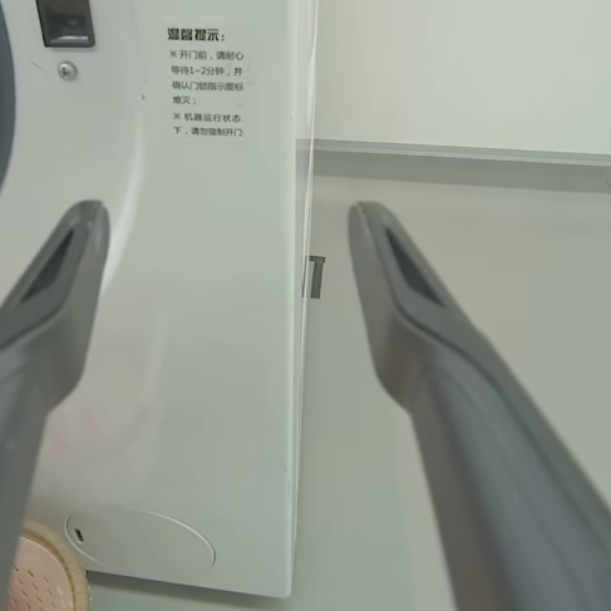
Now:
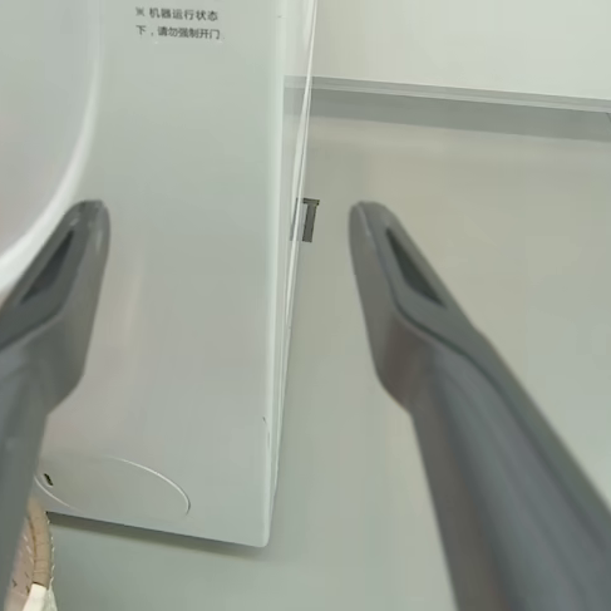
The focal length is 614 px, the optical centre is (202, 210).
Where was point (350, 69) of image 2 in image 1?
[351, 131]
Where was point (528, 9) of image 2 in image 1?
[513, 72]
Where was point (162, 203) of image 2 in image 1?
[193, 272]
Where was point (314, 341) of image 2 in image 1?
[326, 394]
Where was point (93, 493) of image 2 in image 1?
[122, 546]
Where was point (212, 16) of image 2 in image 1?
[236, 119]
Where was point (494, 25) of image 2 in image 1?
[483, 88]
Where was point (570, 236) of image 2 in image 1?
[567, 285]
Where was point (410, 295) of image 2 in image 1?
on the gripper
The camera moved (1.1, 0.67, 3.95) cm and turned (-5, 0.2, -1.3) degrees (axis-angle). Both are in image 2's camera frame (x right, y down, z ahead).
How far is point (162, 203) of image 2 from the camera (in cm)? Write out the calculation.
Match in image 1: (193, 272)
Lens distortion: small
Without the rotation = (193, 272) rotated by (5, -0.2, 1.3) degrees = (190, 218)
Disparity in x = 190 - 162 = 28 px
Pixels from centre = 190 - 202 = -12 px
Depth = (focal length * move right - pixels from centre * move ahead) / disparity = (614 * 1.1 - (-12) * 3.95) / 28 = (675.4 - (-47.4)) / 28 = 722.8 / 28 = 25.8 cm
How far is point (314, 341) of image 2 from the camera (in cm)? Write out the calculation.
Match in image 1: (326, 394)
Lens distortion: small
Without the rotation = (326, 394) rotated by (5, -0.2, 1.3) degrees = (318, 340)
Disparity in x = 318 - 314 = 4 px, too small to triangulate
Depth ~ 64.3 cm
